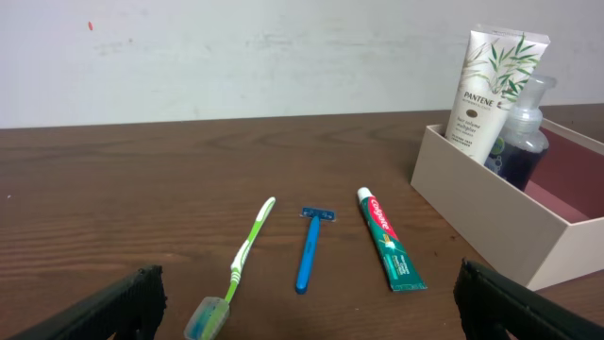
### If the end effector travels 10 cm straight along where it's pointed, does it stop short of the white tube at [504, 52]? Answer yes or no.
yes

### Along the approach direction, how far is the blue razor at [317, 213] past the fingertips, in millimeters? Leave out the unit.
235

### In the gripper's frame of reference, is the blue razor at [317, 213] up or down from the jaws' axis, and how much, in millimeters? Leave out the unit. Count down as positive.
135

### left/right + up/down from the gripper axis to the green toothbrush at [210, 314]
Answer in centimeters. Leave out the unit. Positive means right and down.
[-7.5, 14.1]

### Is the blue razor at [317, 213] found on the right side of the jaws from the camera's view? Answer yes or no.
yes

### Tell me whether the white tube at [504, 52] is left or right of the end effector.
right

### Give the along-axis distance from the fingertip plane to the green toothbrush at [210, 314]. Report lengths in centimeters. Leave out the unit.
9.9

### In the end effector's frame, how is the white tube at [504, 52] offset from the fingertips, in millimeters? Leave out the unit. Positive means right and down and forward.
[193, -46, 243]

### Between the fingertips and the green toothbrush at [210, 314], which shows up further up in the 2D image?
the fingertips

